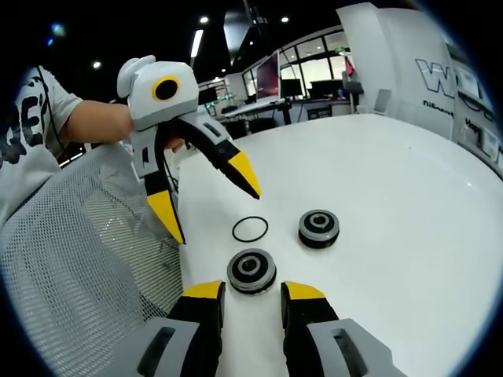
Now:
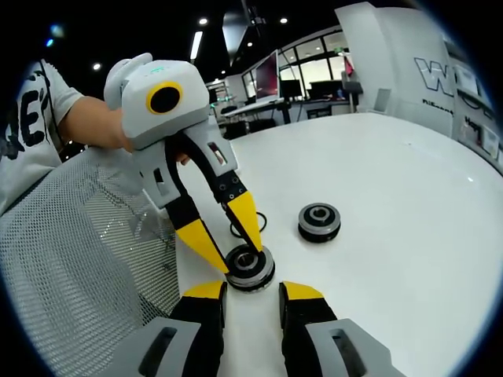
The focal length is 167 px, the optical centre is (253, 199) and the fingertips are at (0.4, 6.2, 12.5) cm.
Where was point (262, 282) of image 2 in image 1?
[264, 286]
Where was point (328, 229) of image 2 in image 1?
[327, 236]
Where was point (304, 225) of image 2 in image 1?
[304, 231]
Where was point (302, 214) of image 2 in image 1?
[302, 220]
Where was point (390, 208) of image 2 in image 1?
[388, 213]
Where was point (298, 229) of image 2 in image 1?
[298, 235]
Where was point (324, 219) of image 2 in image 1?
[323, 226]
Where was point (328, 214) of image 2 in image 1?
[328, 221]
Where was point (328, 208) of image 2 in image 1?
[328, 215]
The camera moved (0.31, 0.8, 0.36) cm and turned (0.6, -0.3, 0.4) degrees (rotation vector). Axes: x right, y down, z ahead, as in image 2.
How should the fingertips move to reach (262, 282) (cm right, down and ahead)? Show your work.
Same point in image 1: (264, 286)
Lens distortion: small
Corrected for the turn = (264, 286) rotated by (-0.6, 0.3, -0.4) degrees = (266, 288)
Disparity in y = 288 - 282 = 6 px, too small to triangulate
Estimated depth ≈ 11.6 cm
Right of the camera ≈ 0.7 cm
Down from the camera ≈ 6.4 cm
From the fingertips = (right, down, depth) - fingertips = (0.7, 6.4, 11.6) - (0.4, 6.2, 12.5) = (0.3, 0.2, -0.9) cm
Between the fingers? yes
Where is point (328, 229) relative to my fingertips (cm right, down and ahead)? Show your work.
Same point in image 1: (327, 236)
Lens distortion: small
Corrected for the turn = (327, 236) rotated by (-0.6, 0.3, -0.4) degrees = (328, 237)
Disparity in y = 237 - 229 = 8 px, too small to triangulate
Estimated depth ≈ 13.6 cm
Right of the camera ≈ 6.6 cm
Down from the camera ≈ 2.7 cm
From the fingertips = (right, down, depth) - fingertips = (6.6, 2.7, 13.6) - (0.4, 6.2, 12.5) = (6.2, -3.5, 1.1) cm
Between the fingers? no
